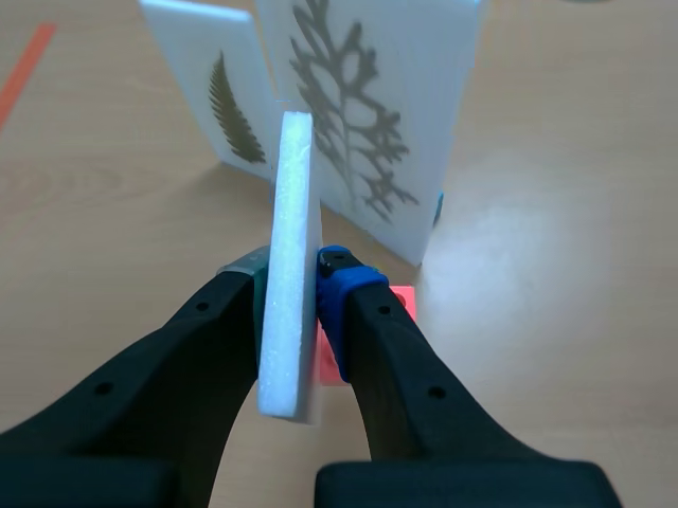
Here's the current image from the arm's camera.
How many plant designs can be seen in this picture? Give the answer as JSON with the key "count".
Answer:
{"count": 2}
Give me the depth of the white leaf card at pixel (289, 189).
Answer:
Approx. 9.4 cm
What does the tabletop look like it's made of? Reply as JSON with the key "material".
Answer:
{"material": "wood"}
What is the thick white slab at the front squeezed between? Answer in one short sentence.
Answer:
It is between the two black fingers of the gripper.
